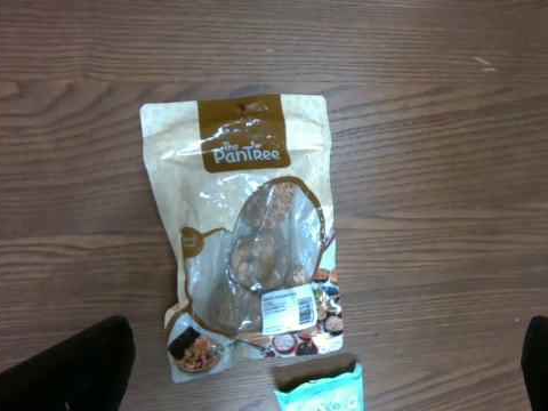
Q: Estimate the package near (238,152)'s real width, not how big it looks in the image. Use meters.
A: 0.133 meters
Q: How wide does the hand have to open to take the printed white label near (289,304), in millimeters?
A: 45 millimeters
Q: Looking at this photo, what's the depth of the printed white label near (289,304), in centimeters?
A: 31.5 centimeters
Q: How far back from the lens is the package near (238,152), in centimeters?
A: 29.6 centimeters
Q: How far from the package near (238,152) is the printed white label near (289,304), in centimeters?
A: 13.3 centimeters
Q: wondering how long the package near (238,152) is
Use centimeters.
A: 21.7 centimeters
